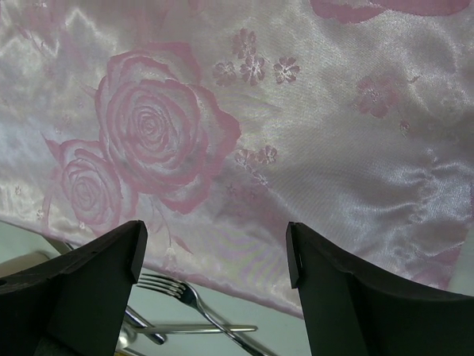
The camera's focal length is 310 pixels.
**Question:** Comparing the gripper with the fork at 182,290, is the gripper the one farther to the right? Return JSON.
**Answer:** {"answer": true}

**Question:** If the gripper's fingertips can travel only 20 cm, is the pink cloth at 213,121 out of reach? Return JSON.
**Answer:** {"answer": false}

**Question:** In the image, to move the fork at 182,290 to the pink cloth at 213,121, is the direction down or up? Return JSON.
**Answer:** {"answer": "up"}

